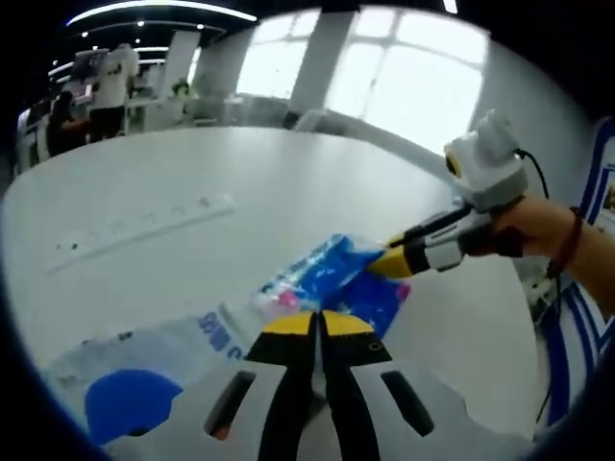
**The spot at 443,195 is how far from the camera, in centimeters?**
around 82.1 centimeters

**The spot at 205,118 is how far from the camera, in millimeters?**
around 1822 millimeters

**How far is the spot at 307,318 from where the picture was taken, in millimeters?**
around 104 millimeters

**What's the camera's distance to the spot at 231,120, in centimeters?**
around 208.2 centimeters

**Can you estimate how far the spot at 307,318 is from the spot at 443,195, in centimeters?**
around 95.7 centimeters

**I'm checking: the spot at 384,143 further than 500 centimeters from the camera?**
no

